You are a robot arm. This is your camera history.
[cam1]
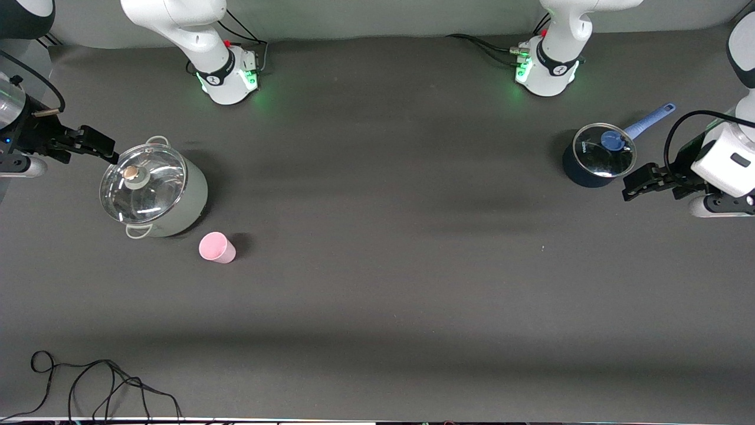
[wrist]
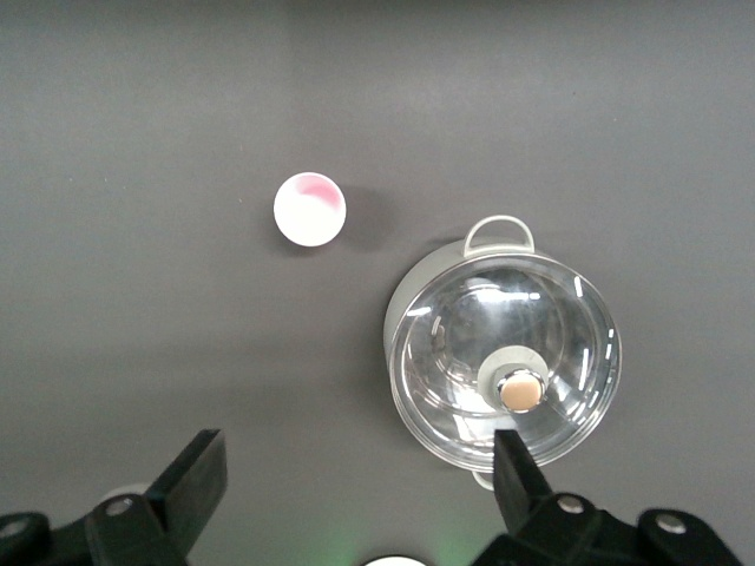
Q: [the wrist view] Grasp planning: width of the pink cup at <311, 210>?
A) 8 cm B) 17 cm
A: A) 8 cm
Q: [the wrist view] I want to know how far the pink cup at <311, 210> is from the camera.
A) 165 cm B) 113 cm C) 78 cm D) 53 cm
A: D) 53 cm
